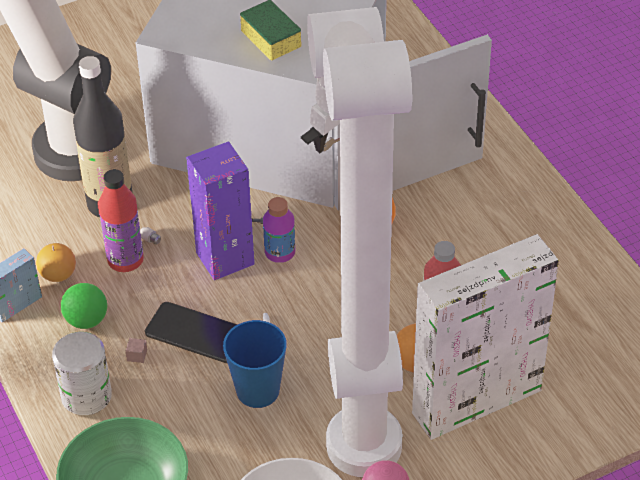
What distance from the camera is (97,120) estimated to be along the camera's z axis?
2.630 meters

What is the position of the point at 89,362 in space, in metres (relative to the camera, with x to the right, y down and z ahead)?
(-0.325, 0.173, 2.443)

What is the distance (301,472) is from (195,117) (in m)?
0.639

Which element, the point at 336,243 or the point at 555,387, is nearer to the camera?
the point at 555,387

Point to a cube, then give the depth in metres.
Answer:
(136,350), 2.564 metres

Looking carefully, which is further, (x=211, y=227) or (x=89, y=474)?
(x=211, y=227)

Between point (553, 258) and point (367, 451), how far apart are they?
0.381 m

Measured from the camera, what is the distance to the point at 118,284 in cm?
268.5

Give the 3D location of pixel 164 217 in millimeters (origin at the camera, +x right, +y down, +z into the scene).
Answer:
(-250, -36, 2779)

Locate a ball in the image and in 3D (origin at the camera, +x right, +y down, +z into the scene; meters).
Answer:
(84, 305), at (-0.351, 0.098, 2.577)

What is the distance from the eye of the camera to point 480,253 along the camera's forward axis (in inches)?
107.01

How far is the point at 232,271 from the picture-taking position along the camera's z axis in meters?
2.693

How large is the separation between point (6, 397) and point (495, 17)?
63.25 inches

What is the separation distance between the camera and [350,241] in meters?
2.114

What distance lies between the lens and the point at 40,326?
8.630ft

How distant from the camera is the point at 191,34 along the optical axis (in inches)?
105.48

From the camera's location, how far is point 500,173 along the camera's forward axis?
283.5 centimetres

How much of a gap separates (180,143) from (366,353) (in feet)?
2.233

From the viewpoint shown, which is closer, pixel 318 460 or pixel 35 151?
pixel 318 460
